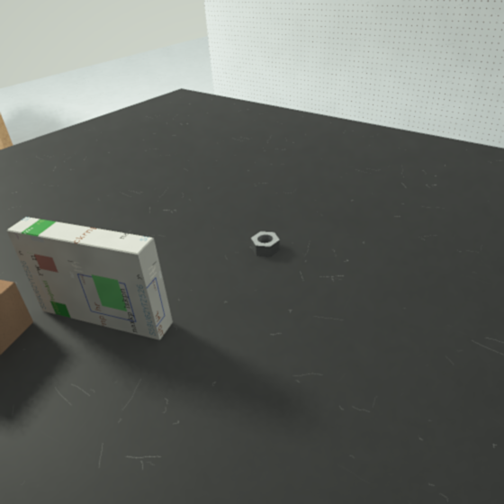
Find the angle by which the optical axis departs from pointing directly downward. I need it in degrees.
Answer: roughly 55°
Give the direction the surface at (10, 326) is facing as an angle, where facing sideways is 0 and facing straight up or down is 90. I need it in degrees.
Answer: roughly 0°
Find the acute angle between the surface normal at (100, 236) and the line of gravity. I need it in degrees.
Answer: roughly 0°
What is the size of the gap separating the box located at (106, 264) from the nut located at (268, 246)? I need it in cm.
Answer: roughly 11.8 cm
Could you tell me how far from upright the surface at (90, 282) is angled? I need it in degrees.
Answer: roughly 0°
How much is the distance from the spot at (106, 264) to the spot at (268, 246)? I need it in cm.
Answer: roughly 16.9 cm
